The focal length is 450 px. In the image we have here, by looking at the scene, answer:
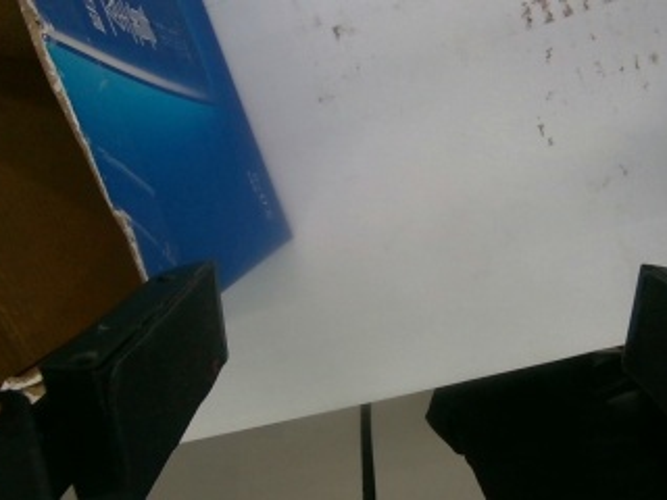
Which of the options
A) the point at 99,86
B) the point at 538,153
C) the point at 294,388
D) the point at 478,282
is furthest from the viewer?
the point at 294,388

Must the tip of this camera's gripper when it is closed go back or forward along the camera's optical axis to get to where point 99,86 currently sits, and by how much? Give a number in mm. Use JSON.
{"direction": "forward", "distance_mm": 61}

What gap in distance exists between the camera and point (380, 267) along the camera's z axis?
318mm

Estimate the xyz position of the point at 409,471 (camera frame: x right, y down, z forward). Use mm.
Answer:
(197, 569, 1139)

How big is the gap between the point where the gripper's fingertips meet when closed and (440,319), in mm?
221

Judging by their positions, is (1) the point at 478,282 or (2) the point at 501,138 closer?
(2) the point at 501,138

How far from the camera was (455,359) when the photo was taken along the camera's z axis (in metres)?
0.33

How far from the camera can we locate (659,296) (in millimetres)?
80

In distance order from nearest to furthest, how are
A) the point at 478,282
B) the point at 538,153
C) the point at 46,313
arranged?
1. the point at 46,313
2. the point at 538,153
3. the point at 478,282

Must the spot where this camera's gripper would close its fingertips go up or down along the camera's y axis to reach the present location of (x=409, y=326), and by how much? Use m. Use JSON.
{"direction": "down", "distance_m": 0.049}

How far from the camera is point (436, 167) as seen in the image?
0.969ft

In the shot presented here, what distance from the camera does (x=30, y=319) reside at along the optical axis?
0.23 metres

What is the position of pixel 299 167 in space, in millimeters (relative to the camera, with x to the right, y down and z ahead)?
(-22, -56, 312)

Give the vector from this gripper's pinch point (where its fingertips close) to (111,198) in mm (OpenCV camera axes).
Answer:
(-97, -24, 50)

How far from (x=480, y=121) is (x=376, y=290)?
135 millimetres

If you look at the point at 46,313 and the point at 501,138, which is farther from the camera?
the point at 501,138

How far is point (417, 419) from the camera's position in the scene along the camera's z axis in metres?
1.11

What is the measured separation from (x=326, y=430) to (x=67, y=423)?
1175 millimetres

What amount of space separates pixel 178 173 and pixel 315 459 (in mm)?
1130

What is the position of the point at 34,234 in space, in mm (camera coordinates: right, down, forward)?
(-151, -8, 244)

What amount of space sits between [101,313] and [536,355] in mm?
285

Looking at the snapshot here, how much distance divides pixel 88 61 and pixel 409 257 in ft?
0.70

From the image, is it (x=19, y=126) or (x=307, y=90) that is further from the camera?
(x=307, y=90)

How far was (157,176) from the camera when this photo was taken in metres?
0.19

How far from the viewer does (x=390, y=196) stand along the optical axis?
12.02 inches

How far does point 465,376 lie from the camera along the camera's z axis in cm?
32.6

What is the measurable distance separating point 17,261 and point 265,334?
16.4cm
